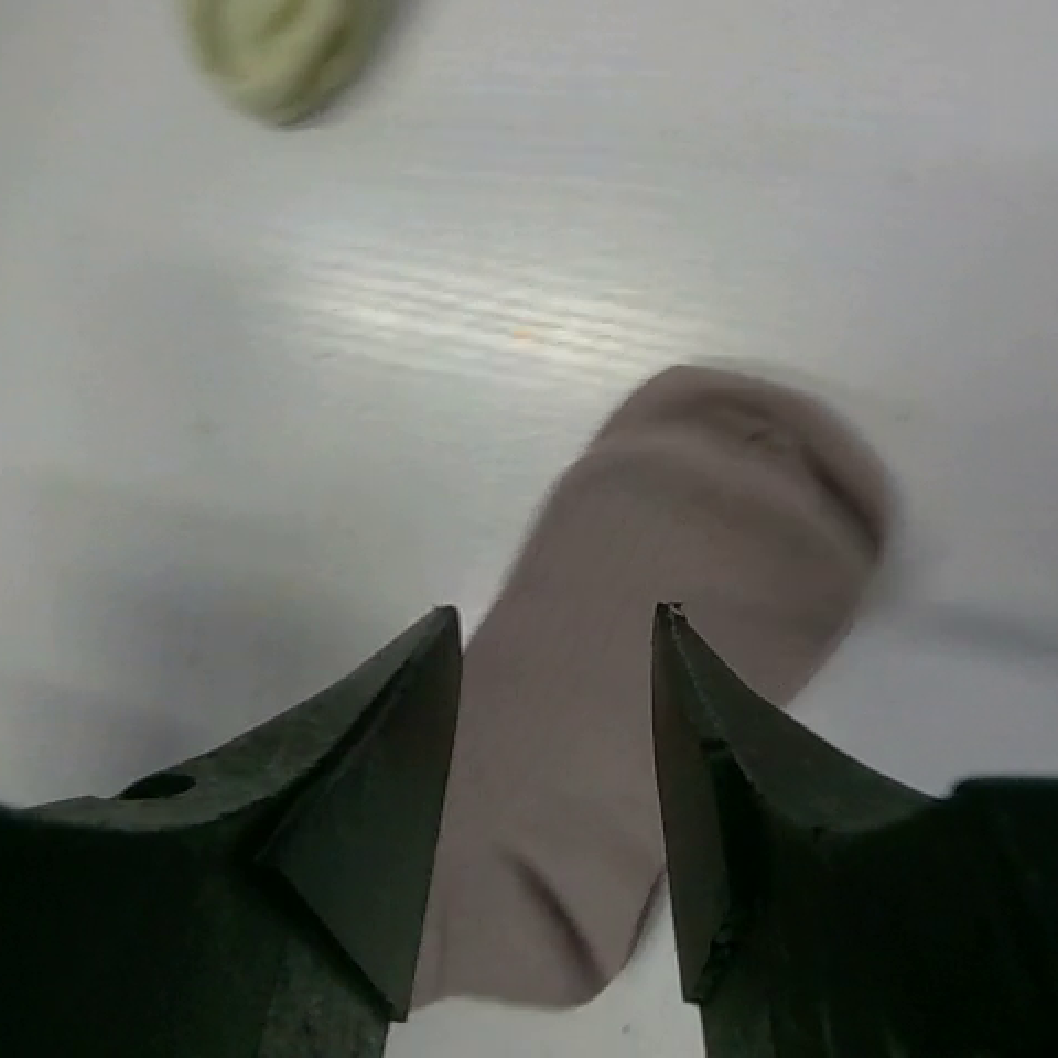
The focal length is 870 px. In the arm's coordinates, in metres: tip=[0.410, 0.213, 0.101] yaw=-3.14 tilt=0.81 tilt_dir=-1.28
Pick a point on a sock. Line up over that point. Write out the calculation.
Sock: at (281, 56)
Spot straight below the gripper: (657, 561)
Gap right in the picture ≈ -0.099 m
Gap up in the picture ≈ 0.133 m
Picture right, in the arm's axes = (cos(yaw), sin(yaw)) = (cos(-3.14), sin(-3.14)) = (-1.000, -0.002)
Picture up, in the arm's axes = (-sin(yaw), cos(yaw)) = (0.002, -1.000)
Move = gap right · picture right + gap up · picture up = -0.099 · (-1.000, -0.002) + 0.133 · (0.002, -1.000) = (0.099, -0.133) m
Goal = tip + move = (0.410, 0.213) + (0.099, -0.133) = (0.509, 0.080) m
Distance to move = √(0.099² + (-0.133)²) = 0.166 m
Lined up already (within 0.02 m)? 0.166 ≥ 0.02, so no
